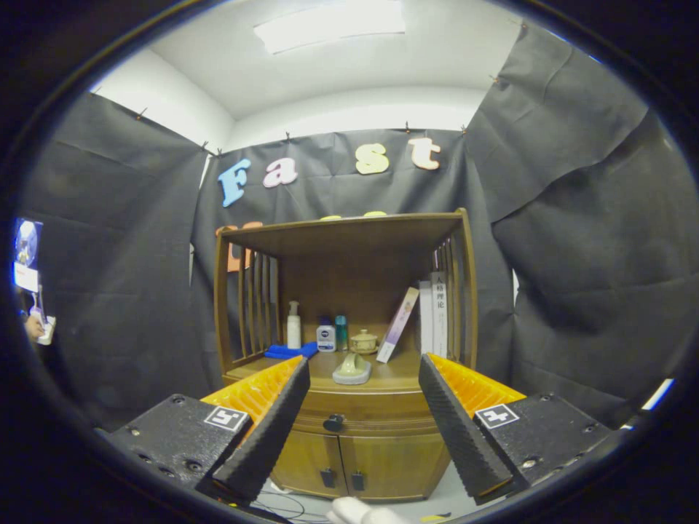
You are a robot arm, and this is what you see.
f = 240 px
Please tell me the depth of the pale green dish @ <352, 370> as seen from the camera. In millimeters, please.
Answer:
About 434 millimeters
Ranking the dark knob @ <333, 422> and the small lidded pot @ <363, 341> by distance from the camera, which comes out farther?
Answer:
The small lidded pot
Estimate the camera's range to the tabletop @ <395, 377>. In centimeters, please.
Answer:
About 45 centimeters
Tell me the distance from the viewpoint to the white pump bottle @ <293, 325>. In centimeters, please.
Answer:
About 74 centimeters
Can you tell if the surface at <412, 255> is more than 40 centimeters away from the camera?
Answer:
Yes
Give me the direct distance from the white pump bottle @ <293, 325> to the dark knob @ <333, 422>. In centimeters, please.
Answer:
About 44 centimeters
